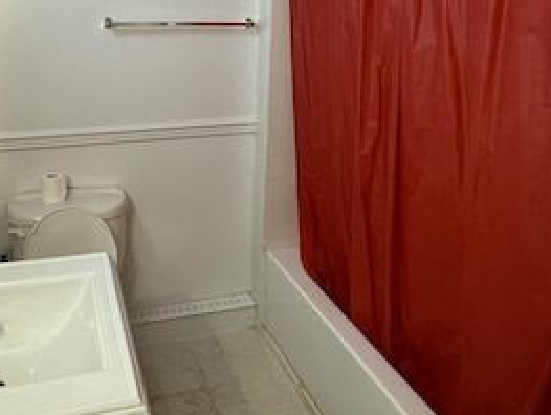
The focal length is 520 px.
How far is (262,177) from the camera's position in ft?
7.66

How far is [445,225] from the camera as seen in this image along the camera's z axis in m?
1.59

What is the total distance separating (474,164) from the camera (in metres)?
1.42

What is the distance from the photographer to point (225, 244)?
8.17 ft

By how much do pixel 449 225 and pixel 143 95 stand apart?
1243 mm

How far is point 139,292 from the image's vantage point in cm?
238

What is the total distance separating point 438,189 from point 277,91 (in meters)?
0.89

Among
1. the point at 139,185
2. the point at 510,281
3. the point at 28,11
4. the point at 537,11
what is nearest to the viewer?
the point at 537,11

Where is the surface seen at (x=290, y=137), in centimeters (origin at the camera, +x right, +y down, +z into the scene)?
(5, -33, 231)

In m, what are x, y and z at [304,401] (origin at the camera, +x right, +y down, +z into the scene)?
(0.08, 0.71, 2.25)

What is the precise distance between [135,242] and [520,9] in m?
1.70

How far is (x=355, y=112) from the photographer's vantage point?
1798 mm

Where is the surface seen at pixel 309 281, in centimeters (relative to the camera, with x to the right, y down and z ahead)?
(11, 27, 226)

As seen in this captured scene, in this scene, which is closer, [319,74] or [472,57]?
[472,57]

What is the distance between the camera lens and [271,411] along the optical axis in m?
2.19

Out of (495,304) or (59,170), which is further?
(59,170)

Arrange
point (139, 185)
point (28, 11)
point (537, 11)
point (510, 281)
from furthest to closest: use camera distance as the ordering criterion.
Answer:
point (139, 185)
point (28, 11)
point (510, 281)
point (537, 11)

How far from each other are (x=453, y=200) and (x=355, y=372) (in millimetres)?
680

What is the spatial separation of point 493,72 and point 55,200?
1.56 meters

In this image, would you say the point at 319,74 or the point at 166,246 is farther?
the point at 166,246

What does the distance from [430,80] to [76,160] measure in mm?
1389

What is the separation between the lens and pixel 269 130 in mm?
2243

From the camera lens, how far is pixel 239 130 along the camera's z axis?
7.56 feet
